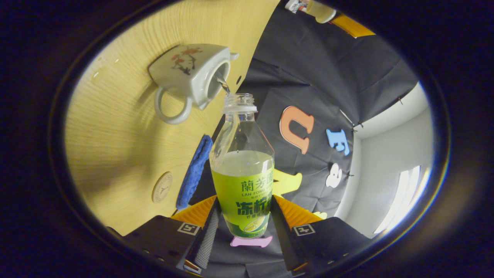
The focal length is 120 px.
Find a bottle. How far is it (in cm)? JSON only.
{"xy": [242, 151], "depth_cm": 9.7}
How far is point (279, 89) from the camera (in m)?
0.846
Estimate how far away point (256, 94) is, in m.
0.780
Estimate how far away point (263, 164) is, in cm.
9.8
